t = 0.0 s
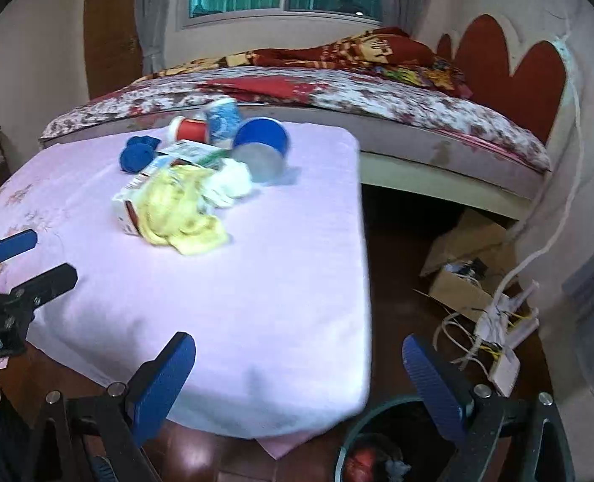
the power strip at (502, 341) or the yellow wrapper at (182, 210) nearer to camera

The yellow wrapper.

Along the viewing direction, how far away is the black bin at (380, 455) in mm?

399 mm.

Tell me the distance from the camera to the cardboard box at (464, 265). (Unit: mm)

797 mm.

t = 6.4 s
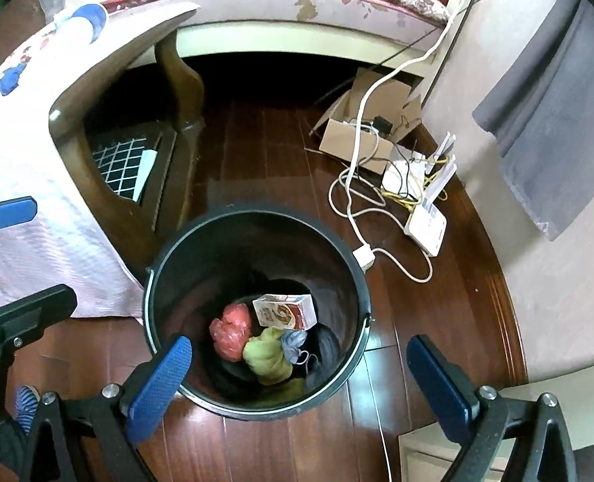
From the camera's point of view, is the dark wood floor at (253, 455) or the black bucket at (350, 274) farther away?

The dark wood floor.

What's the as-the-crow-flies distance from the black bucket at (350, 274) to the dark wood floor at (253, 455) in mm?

381 mm.

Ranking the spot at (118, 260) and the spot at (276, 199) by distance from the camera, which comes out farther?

The spot at (276, 199).

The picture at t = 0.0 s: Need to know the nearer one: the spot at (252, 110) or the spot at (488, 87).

The spot at (252, 110).

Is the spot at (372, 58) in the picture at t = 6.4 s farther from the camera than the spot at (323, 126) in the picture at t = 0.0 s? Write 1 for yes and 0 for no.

1

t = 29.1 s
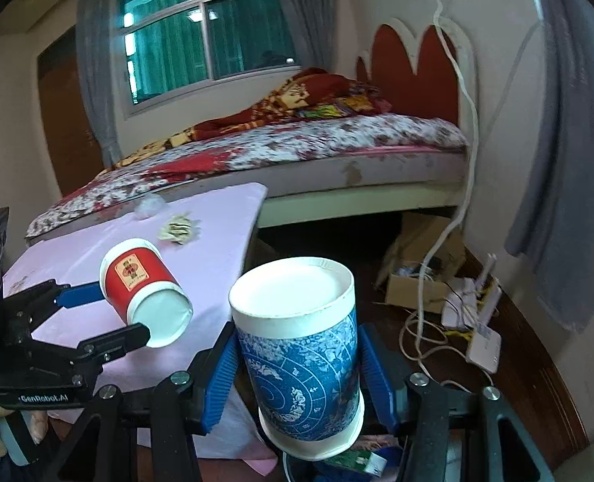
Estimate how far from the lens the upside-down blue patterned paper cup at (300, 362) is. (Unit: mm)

85 mm.

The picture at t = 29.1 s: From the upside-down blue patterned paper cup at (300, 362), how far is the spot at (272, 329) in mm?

16 mm.

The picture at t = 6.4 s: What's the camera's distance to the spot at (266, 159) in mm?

707 mm.

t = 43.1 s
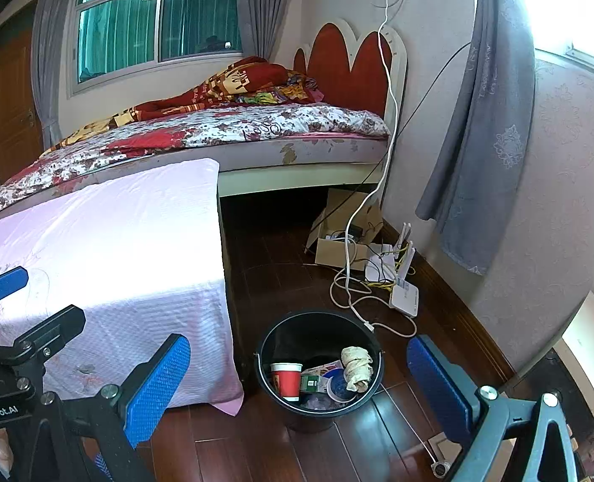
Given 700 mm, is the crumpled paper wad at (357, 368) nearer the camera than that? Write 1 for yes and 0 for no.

1

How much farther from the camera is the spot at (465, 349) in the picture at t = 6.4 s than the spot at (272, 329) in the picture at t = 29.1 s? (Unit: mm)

407 mm.

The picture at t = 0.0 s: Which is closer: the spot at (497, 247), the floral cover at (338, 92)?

The floral cover at (338, 92).

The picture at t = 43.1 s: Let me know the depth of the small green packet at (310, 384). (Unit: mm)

492 mm.

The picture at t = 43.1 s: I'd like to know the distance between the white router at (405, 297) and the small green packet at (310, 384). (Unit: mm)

518 mm.

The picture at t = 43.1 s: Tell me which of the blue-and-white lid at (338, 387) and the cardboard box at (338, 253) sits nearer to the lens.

The blue-and-white lid.

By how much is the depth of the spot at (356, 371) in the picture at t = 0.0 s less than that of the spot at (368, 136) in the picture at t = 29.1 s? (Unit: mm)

577 mm.

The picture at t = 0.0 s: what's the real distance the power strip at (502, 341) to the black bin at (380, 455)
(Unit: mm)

514 mm.

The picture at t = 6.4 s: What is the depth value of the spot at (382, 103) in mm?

773 mm.

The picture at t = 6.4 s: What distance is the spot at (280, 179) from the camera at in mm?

673 mm.

